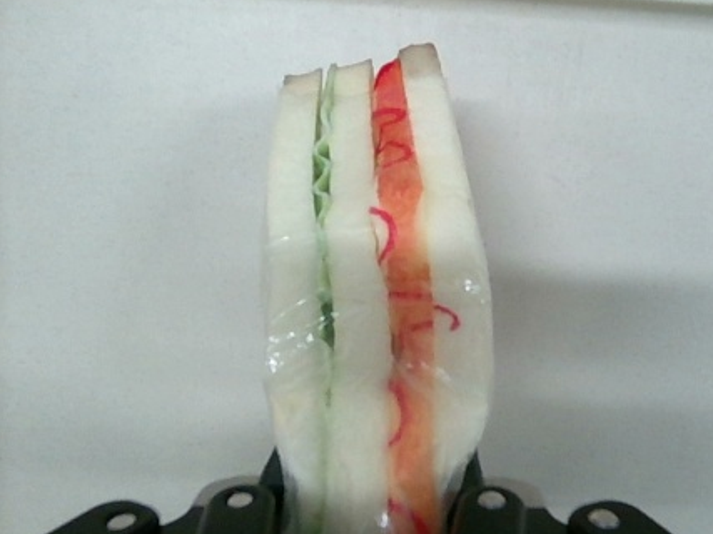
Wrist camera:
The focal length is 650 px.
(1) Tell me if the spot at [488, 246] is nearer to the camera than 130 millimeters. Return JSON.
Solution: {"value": false}
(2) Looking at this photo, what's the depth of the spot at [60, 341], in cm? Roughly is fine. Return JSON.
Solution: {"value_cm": 26}
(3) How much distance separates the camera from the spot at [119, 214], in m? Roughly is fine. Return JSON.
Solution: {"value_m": 0.25}
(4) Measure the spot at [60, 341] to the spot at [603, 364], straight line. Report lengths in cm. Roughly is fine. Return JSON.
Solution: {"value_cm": 21}
